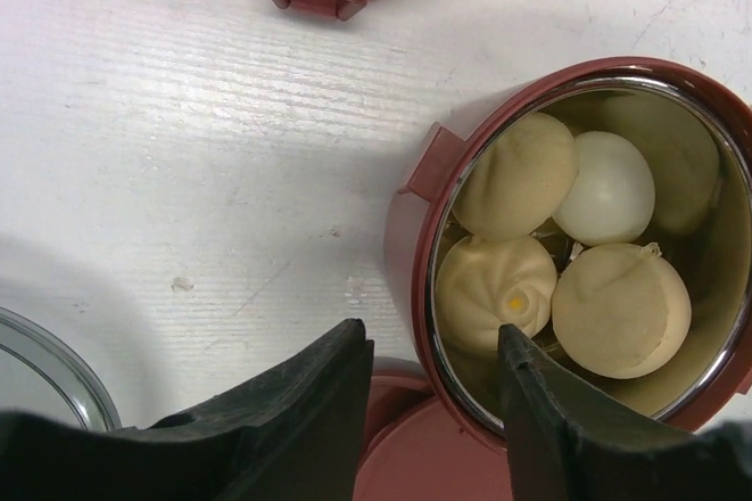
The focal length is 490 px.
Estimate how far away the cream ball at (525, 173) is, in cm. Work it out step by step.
Physical span ≈ 5.5 cm
Opposite edges: (474, 232), (566, 128)
Span in pixels = √((566 - 474)² + (232 - 128)²) = 139 px
Distance from the camera = focal length · physical span / span in pixels = 490 · 5.5 / 139 = 19.4 cm
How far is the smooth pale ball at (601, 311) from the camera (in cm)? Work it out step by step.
Physical span ≈ 5.7 cm
Opposite edges: (552, 311), (689, 311)
Span in pixels = 689 - 552 = 137 px
Distance from the camera = focal length · physical span / span in pixels = 490 · 5.7 / 137 = 20.4 cm
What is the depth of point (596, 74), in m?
0.149
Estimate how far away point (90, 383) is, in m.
0.192
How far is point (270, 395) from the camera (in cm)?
8.7
